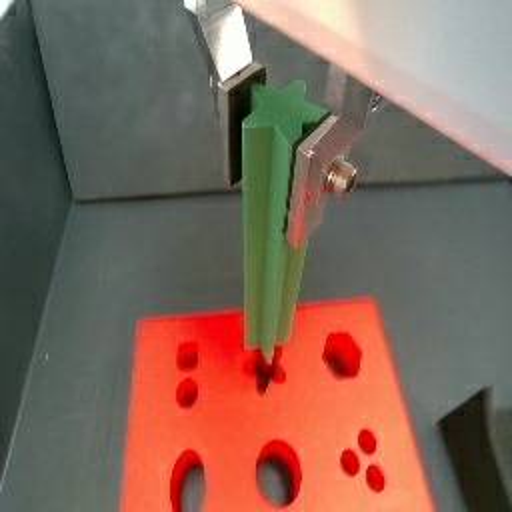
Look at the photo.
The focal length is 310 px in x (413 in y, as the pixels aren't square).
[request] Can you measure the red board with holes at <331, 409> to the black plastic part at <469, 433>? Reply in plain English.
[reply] Going straight from the red board with holes at <331, 409> to the black plastic part at <469, 433> covers 4.7in.
